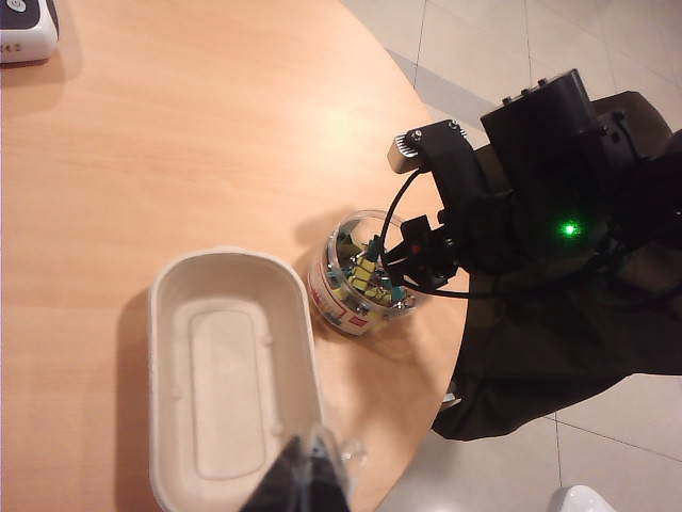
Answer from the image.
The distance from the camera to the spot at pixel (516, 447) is 5 ft.
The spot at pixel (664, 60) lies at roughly 10 ft from the camera.
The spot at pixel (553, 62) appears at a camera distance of 8 ft.
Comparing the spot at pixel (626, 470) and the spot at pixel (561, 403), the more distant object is the spot at pixel (626, 470).
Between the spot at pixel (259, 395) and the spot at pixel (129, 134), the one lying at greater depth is the spot at pixel (129, 134).
